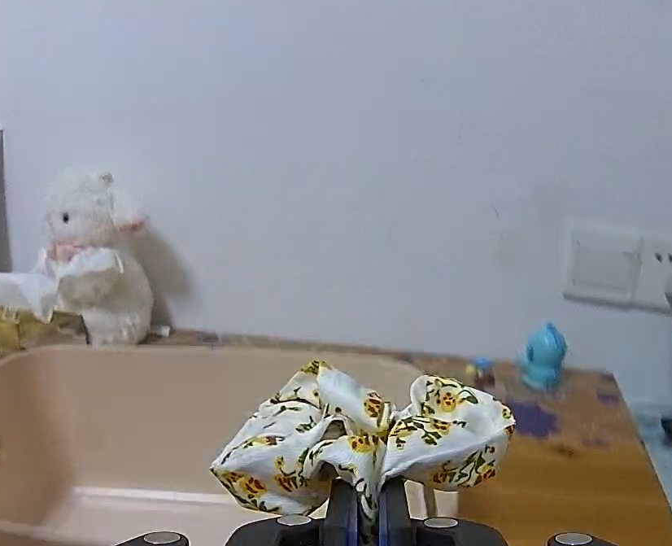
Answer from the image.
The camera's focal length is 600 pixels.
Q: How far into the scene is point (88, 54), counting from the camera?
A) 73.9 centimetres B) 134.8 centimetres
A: A)
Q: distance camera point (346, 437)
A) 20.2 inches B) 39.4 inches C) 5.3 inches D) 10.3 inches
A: C)
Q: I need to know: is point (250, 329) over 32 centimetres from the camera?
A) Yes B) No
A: A)
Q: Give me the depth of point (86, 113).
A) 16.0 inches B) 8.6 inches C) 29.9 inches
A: C)
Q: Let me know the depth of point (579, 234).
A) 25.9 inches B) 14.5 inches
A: A)
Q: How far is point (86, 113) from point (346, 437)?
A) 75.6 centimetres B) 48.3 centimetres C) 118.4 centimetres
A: A)
